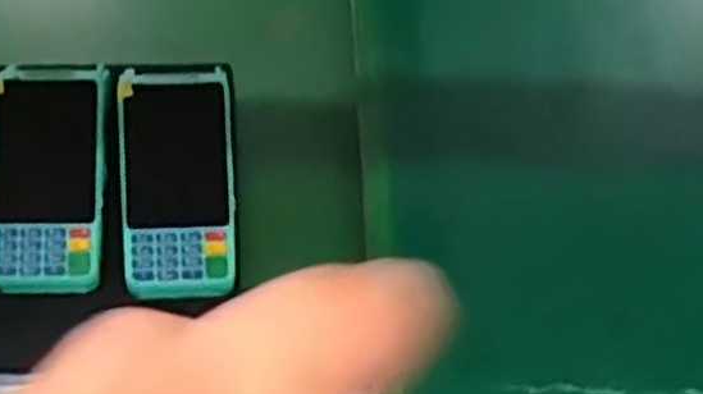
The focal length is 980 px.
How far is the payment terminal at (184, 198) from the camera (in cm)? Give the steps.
Endpoints: (174, 70), (181, 300)
Physical span ~ 15.3 cm
Span in the image = sqrt((181 - 174)**2 + (300 - 70)**2) = 230 px
Depth = focal length * physical span / span in the image = 980 * 15.3 / 230 = 65.2 cm
